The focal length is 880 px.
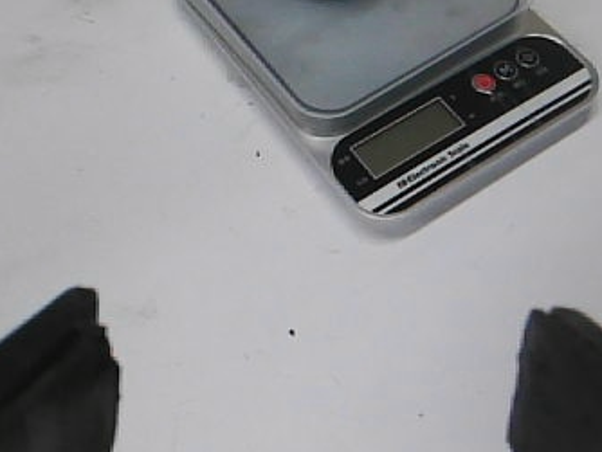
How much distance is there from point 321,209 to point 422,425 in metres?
0.111

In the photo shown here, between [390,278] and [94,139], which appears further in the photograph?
[94,139]

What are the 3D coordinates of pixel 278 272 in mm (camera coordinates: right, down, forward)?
(-10, 21, 408)

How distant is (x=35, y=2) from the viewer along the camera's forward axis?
1.628 feet

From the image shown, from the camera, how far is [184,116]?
1.488ft

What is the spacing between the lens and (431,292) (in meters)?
0.400

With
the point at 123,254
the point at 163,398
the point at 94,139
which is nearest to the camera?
the point at 163,398

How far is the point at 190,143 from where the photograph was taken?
44.5cm

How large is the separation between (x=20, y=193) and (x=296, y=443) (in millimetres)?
182

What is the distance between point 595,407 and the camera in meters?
0.097

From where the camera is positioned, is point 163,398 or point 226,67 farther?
point 226,67

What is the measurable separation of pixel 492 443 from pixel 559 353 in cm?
27.4

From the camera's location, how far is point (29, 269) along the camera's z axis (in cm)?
41.4

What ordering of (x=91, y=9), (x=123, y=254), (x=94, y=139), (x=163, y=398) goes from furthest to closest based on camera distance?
(x=91, y=9) → (x=94, y=139) → (x=123, y=254) → (x=163, y=398)

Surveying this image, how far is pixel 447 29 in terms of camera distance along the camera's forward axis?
1.410 ft

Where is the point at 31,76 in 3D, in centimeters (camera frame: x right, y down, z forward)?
(-14.3, -7.9, 47.0)

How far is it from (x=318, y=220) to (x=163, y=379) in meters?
0.101

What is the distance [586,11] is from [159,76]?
23.7 cm

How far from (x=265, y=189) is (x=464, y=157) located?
0.097 metres

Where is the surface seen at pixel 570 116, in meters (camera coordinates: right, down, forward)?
(0.132, -0.054, 0.428)

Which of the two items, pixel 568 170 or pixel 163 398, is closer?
pixel 163 398

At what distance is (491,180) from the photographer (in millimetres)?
426

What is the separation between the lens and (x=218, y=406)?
1.241 feet
